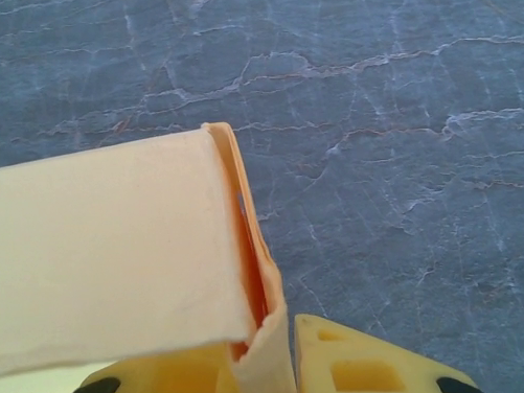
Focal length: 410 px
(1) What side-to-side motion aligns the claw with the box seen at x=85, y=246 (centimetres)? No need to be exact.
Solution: 3 centimeters to the left
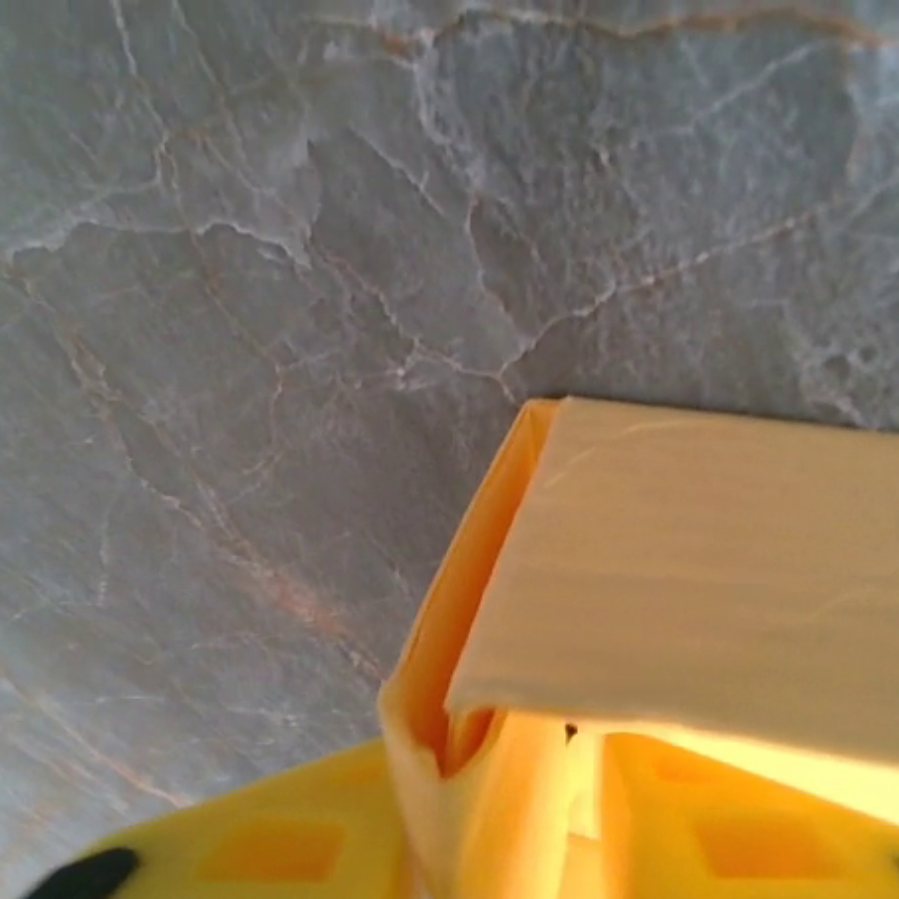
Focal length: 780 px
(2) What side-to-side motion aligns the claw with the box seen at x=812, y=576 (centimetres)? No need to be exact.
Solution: 2 centimeters to the right
